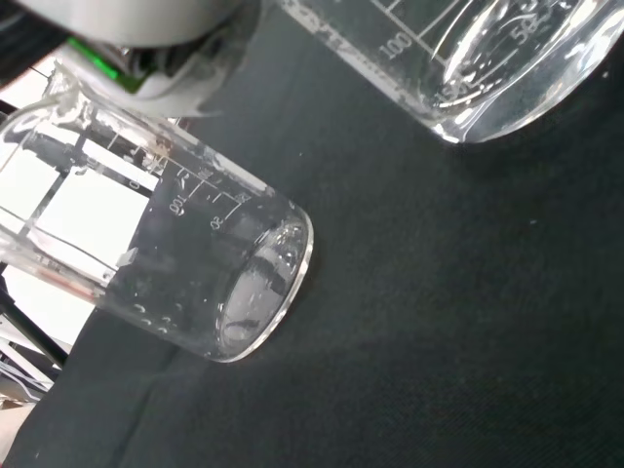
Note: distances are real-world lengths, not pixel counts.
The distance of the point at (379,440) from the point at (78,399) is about twenty-seven centimetres.
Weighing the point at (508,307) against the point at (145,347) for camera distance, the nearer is the point at (508,307).
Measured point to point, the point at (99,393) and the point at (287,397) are nineteen centimetres apart.
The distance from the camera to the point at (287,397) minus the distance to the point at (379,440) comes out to four centimetres.
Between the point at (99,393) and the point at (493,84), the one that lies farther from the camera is the point at (99,393).
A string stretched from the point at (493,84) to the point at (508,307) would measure five centimetres.
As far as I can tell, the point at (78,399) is thirty-five centimetres from the camera.
